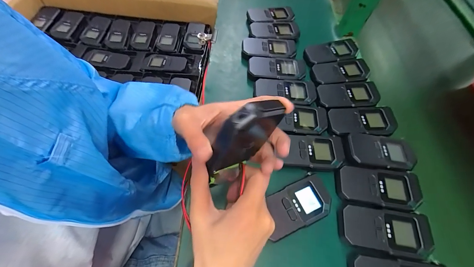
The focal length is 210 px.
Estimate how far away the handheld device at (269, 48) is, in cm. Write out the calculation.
Edges: (241, 47), (296, 47)
Real span ~ 11.8 cm
Span in pixels = 296 - 241 = 55 px
Distance = focal length * real span / span in pixels = 210 * 11.8 / 55 = 45.1 cm
